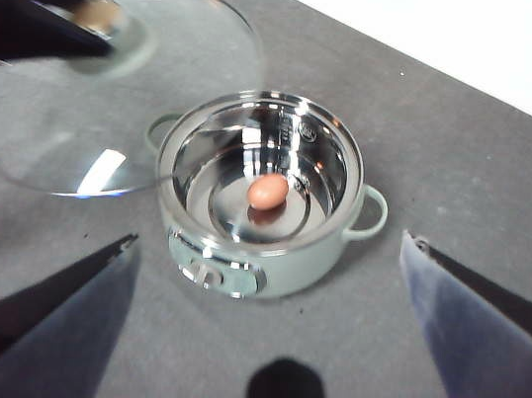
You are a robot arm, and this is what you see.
Can you measure the lid seen at (61, 125) to the egg seen at (268, 191)? Answer in cm.
37.1 cm
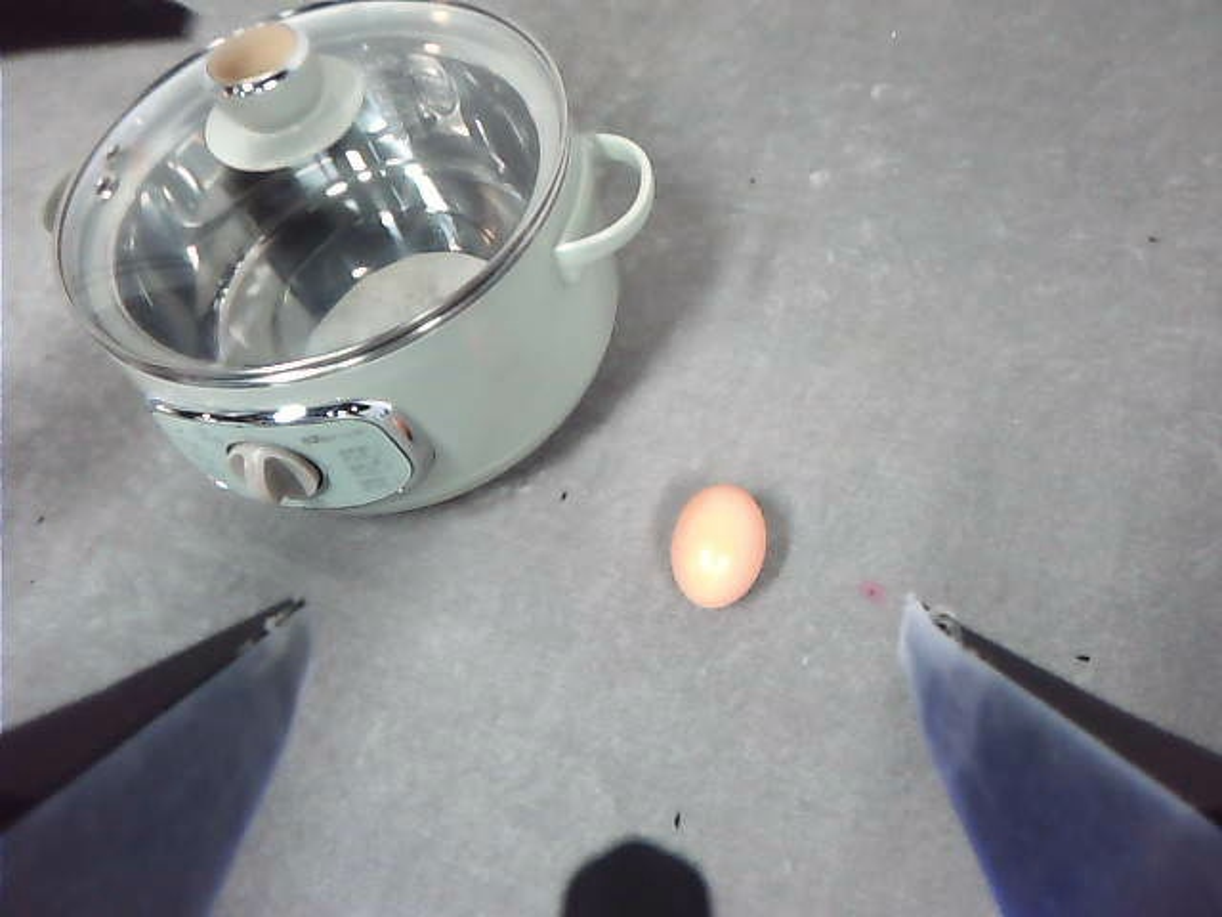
Can you measure the pot seen at (337, 243) to the knob seen at (277, 476)? Answer in cm.
18.0 cm
